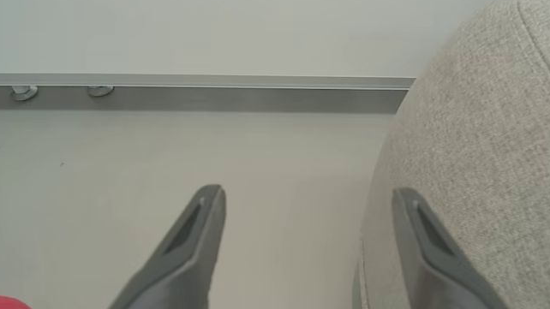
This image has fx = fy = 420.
<question>Quick one: depth of the spot at pixel (203, 47)?</question>
<answer>approximately 534 mm</answer>
<question>The spot at pixel (319, 195) is how far from the camera?</question>
<answer>approximately 519 mm</answer>
<question>Can you estimate how far the spot at pixel (319, 195) is from the spot at pixel (378, 110)?</question>
<answer>approximately 180 mm</answer>
<question>Can you tell how far the spot at pixel (148, 186) is from the camera?</question>
<answer>approximately 537 mm</answer>
<question>Of the spot at pixel (207, 41) and the spot at pixel (378, 110), is the latter farther from the camera? True or false?</question>
<answer>true</answer>
<question>How far is the spot at pixel (198, 76) from me, looking through this camera?</question>
<answer>approximately 568 mm</answer>
<question>What is the Euclidean distance between the spot at pixel (198, 76) and the spot at pixel (207, 41)?</question>
<answer>approximately 57 mm</answer>
